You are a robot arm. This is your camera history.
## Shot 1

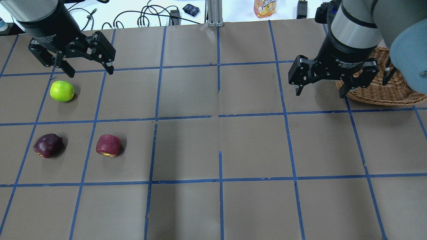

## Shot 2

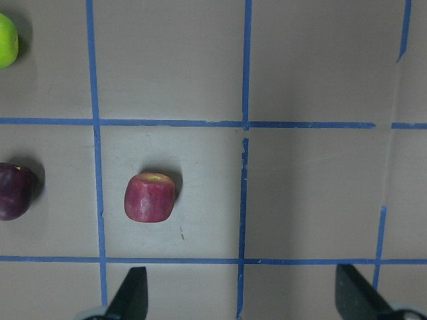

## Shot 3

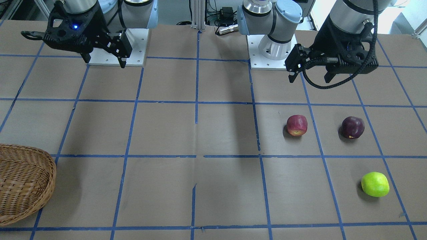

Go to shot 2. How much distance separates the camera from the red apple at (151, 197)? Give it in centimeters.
Approx. 45.1 cm
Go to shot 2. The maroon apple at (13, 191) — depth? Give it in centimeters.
Approx. 46.8 cm
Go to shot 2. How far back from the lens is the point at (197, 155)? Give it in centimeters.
Approx. 50.9 cm
